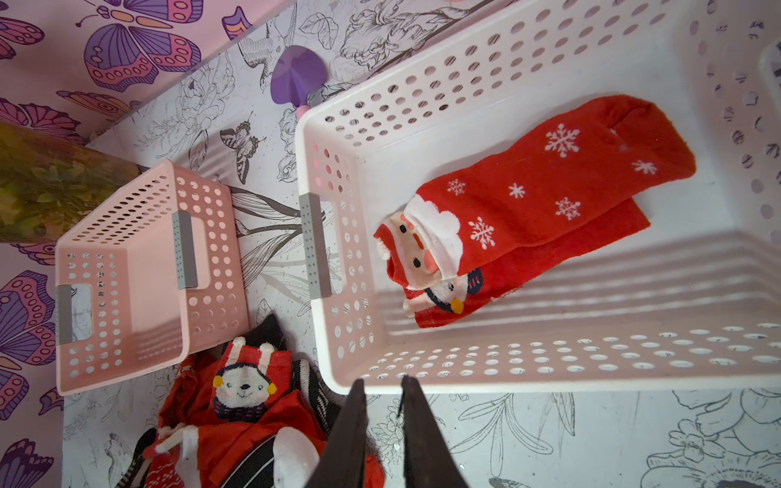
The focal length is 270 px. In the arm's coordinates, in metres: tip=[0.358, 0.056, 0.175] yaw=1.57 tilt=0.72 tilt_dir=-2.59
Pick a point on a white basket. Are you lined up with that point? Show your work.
White basket: at (464, 68)
Spot straight below the gripper: (462, 325)
Error right in the picture ≈ 0.018 m
Error up in the picture ≈ 0.184 m
Picture right, in the arm's axes = (cos(yaw), sin(yaw)) = (cos(1.57), sin(1.57)) = (0.001, 1.000)
Picture up, in the arm's axes = (-sin(yaw), cos(yaw)) = (-1.000, 0.001)
Move = error right × picture right + error up × picture up = 0.018 × (0.001, 1.000) + 0.184 × (-1.000, 0.001) = (-0.184, 0.018) m
Goal = tip + move = (0.358, 0.056) + (-0.184, 0.018) = (0.174, 0.074) m
Distance to move = √((-0.184)² + 0.018²) = 0.185 m
Lined up (within 0.02 m)? 0.185 ≥ 0.02, so no
